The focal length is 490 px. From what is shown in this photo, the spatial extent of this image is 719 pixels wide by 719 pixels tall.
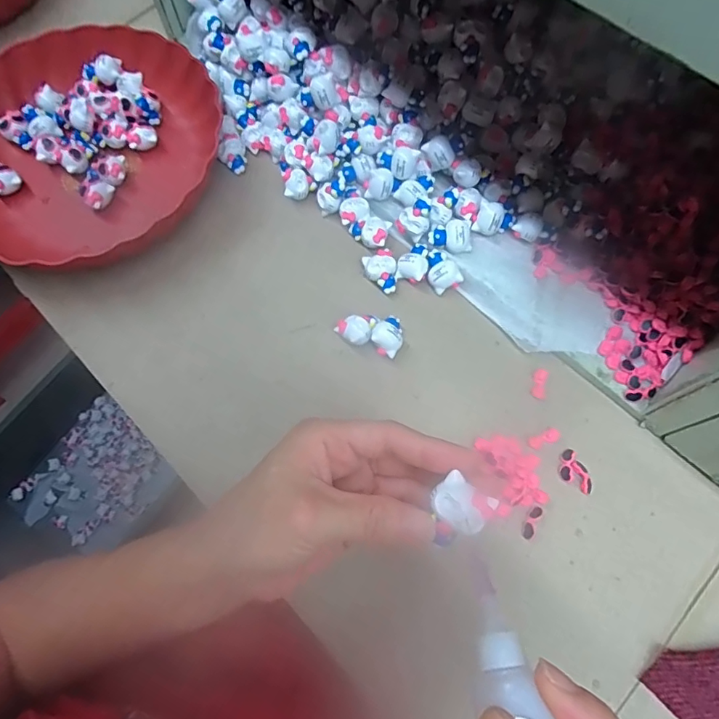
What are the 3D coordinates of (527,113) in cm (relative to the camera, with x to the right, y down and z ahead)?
(14.0, -20.5, 40.7)

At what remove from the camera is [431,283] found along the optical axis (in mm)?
399

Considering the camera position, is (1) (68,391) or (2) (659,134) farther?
(1) (68,391)

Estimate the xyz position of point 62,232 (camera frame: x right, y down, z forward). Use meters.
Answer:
(-0.261, -0.112, 0.430)

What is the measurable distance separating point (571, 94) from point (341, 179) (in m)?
0.20

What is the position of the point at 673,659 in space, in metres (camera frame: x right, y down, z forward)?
(0.201, 0.192, 0.313)

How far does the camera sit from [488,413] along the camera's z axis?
37.3 cm

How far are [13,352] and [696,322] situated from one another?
125.0 centimetres

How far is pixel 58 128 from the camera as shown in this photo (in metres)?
0.45

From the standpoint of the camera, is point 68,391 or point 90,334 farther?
point 68,391

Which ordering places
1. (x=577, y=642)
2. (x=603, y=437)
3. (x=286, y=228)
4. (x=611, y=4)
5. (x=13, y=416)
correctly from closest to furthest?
(x=611, y=4), (x=577, y=642), (x=603, y=437), (x=286, y=228), (x=13, y=416)

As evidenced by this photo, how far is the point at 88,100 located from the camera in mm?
453

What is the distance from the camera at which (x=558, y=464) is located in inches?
14.03

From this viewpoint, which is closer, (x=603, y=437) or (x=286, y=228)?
(x=603, y=437)

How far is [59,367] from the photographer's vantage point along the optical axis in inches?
38.11

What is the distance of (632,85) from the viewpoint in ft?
1.30

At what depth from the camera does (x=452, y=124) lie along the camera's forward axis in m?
0.41

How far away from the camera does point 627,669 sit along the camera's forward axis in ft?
1.03

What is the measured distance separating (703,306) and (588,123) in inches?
6.87

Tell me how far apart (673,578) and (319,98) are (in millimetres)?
447

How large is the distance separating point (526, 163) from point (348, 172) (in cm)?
14.7

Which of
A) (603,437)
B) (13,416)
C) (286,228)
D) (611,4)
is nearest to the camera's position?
(611,4)
